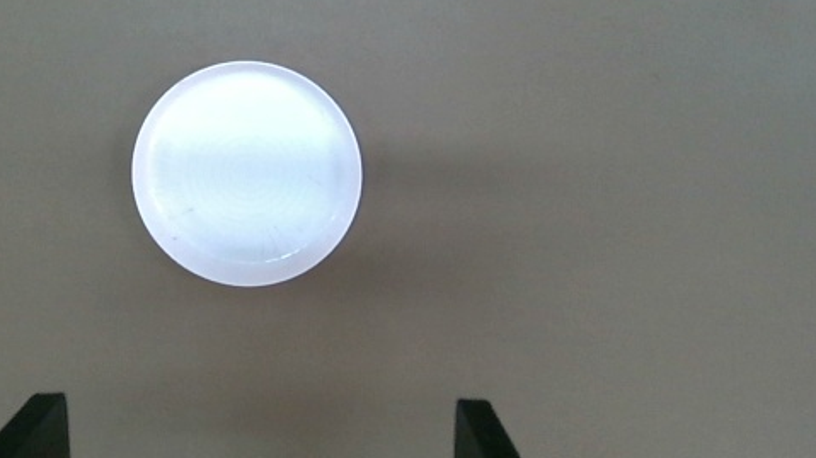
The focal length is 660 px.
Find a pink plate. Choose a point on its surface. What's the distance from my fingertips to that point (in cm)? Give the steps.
Where the fingertips would meet: pixel (267, 414), depth ≈ 16.4 cm
Pink plate: pixel (247, 174), depth ≈ 54.9 cm
Ahead = object depth − fingertip depth = 54.9 − 16.4 = 38.5 cm
Right of the fingertips ≈ -4.1 cm
Down from the fingertips ≈ -6.0 cm
Straight-line distance = √(ahead² + right² + down²) = √(38.5² + (-4.1)² + (-6.0)²) = 39.2 cm
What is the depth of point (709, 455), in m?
0.604
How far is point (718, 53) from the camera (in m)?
0.542
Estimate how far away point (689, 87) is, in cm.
54.6
